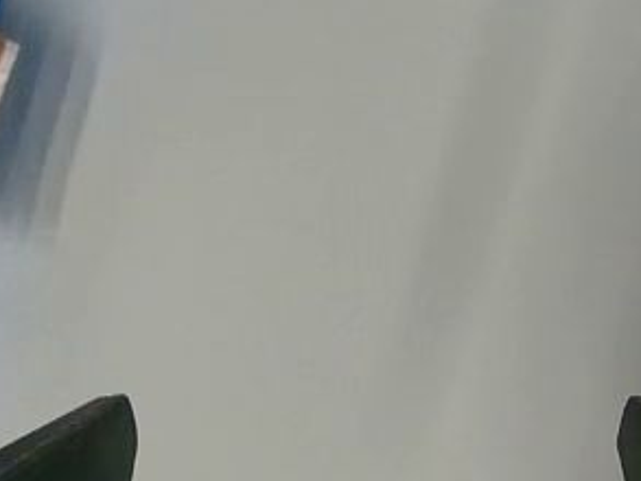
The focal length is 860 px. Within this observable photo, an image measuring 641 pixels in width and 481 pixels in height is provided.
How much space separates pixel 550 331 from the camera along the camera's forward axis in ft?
1.143

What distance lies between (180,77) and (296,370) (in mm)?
173

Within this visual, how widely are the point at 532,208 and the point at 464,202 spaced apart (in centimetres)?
3.1

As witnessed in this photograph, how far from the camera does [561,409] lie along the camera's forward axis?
34.1cm

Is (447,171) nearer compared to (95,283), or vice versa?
(447,171)

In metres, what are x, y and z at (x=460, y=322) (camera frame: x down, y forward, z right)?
(0.034, 0.369, 0.061)

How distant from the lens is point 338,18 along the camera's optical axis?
0.426 m

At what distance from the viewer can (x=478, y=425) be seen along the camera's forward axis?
358mm

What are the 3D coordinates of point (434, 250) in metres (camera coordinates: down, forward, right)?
(0.003, 0.381, 0.051)

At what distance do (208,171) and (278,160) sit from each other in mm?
43

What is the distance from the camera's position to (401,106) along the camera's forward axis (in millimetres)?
400

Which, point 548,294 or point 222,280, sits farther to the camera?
point 222,280

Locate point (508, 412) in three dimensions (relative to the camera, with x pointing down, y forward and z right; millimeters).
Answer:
(70, 352, 79)

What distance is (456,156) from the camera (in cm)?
38.2

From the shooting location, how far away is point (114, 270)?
1.567 feet

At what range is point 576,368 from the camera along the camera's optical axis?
13.40 inches

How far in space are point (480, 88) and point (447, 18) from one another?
0.038m

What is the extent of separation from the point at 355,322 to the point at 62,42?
260mm

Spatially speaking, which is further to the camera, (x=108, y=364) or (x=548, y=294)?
(x=108, y=364)

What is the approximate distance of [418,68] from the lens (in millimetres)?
398

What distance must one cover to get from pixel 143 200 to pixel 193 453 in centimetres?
13.8
